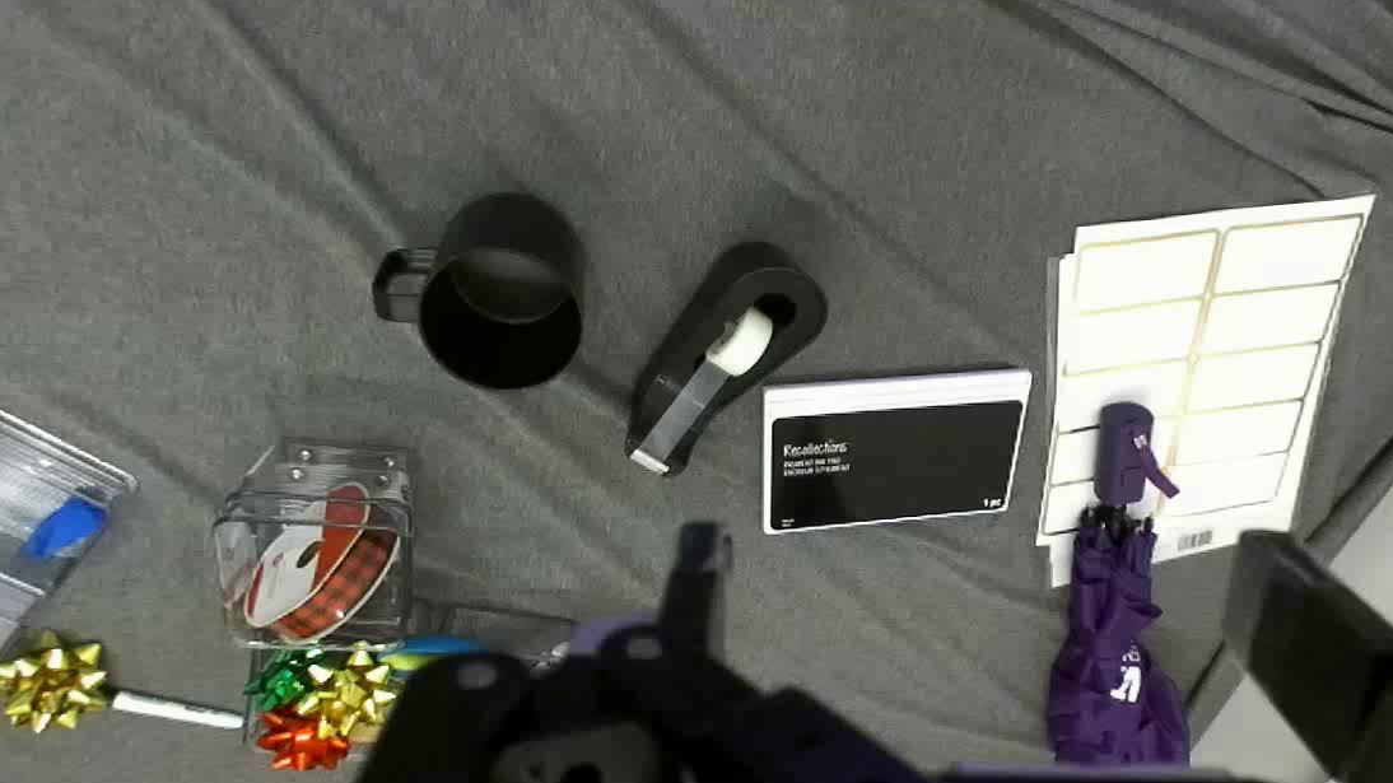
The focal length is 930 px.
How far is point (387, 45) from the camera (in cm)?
49.1
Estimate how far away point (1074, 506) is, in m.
0.769
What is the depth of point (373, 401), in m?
0.601
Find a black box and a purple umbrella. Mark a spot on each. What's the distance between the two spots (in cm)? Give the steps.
Black box: pixel (895, 451), depth ≈ 70.0 cm
Purple umbrella: pixel (1116, 633), depth ≈ 81.1 cm
Gap across the image ≈ 25.5 cm
Depth gap = 81.1 - 70.0 = 11.1 cm
Total distance = √(gap across the image² + depth gap²) = √(25.5² + 11.1²) = 27.8 cm
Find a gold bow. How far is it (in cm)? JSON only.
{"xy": [55, 681], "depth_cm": 65.3}
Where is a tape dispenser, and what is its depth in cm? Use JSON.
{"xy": [726, 354], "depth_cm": 59.2}
